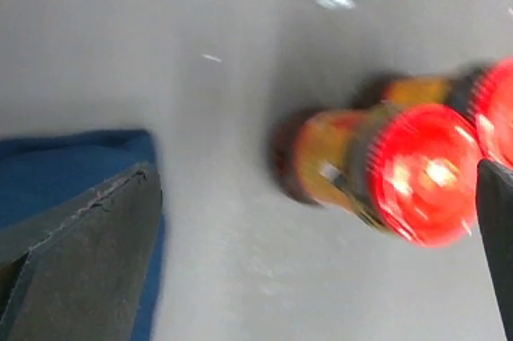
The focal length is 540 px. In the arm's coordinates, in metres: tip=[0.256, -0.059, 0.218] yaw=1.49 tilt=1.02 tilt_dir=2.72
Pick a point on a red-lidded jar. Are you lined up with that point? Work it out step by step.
Red-lidded jar: at (398, 167)
Where the gripper would land if lowered straight down: (159, 156)
Error right in the image ≈ 0.078 m
Error up in the image ≈ -0.003 m
Image right, in the arm's axes = (cos(yaw), sin(yaw)) = (cos(1.49), sin(1.49)) = (0.081, 0.997)
Image up, in the arm's axes = (-sin(yaw), cos(yaw)) = (-0.997, 0.081)
Move = error right × image right + error up × image up = 0.078 × (0.081, 0.997) + (-0.003) × (-0.997, 0.081) = (0.009, 0.078) m
Goal = tip + move = (0.256, -0.059) + (0.009, 0.078) = (0.265, 0.019) m
Distance to move = √(0.009² + 0.078²) = 0.079 m
Lined up (within 0.02 m)? 0.079 ≥ 0.02, so no
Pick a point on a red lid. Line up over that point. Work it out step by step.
Red lid: at (426, 153)
Where the gripper would land if lowered straight down: (159, 156)
Error right in the image ≈ 0.094 m
Error up in the image ≈ 0.004 m
Image right, in the arm's axes = (cos(yaw), sin(yaw)) = (cos(1.49), sin(1.49)) = (0.081, 0.997)
Image up, in the arm's axes = (-sin(yaw), cos(yaw)) = (-0.997, 0.081)
Move = error right × image right + error up × image up = 0.094 × (0.081, 0.997) + 0.004 × (-0.997, 0.081) = (0.004, 0.094) m
Goal = tip + move = (0.256, -0.059) + (0.004, 0.094) = (0.260, 0.035) m
Distance to move = √(0.004² + 0.094²) = 0.094 m
Already lined up (within 0.02 m)? 0.094 ≥ 0.02, so no
